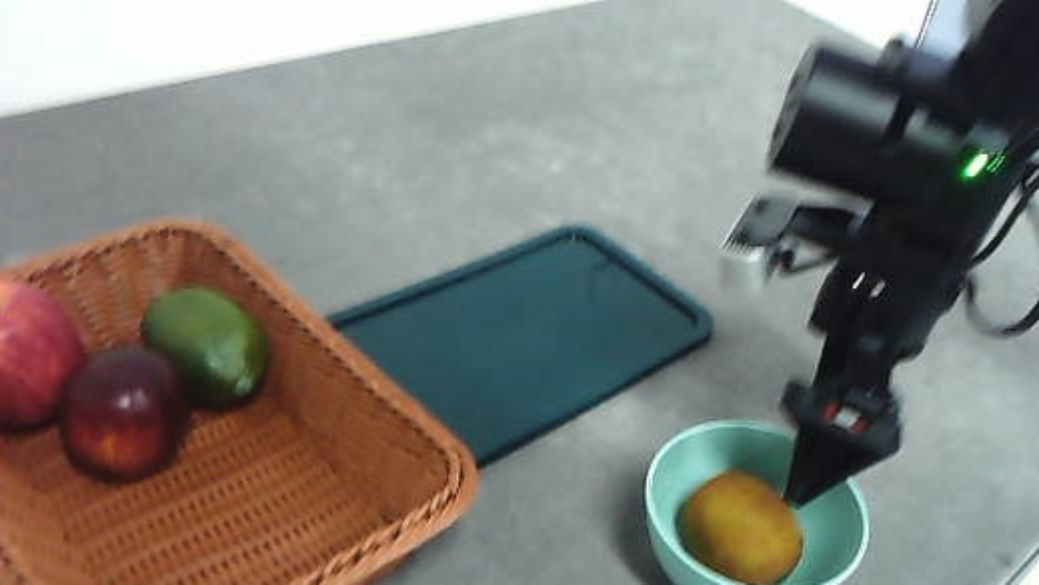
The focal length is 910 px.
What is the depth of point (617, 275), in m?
0.700
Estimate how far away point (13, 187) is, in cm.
66.3
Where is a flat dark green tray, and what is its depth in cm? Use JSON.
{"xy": [525, 333], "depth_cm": 63.3}
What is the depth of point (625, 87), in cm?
94.5
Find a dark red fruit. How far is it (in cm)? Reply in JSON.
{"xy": [117, 411], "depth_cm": 45.0}
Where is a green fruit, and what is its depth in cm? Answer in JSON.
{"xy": [209, 341], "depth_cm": 49.5}
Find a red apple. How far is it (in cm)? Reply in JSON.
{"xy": [19, 345], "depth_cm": 45.6}
